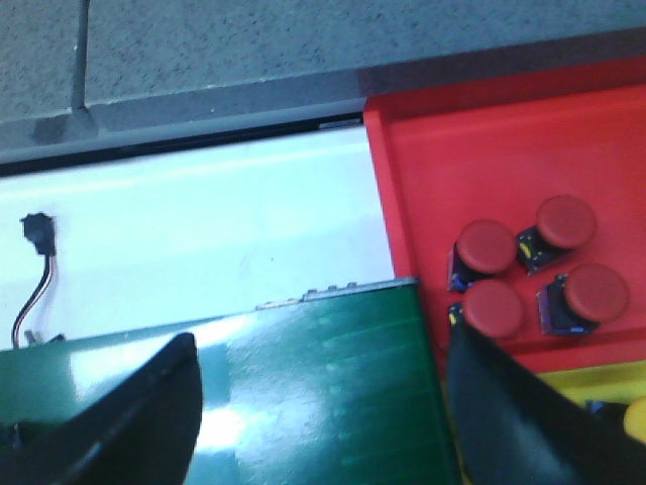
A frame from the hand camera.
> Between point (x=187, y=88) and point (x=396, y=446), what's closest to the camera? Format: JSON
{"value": "point (x=396, y=446)"}
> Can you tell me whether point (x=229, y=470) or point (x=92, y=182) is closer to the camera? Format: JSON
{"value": "point (x=229, y=470)"}
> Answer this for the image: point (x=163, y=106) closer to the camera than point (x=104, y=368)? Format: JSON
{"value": false}
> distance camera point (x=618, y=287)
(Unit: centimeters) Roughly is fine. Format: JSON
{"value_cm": 31}
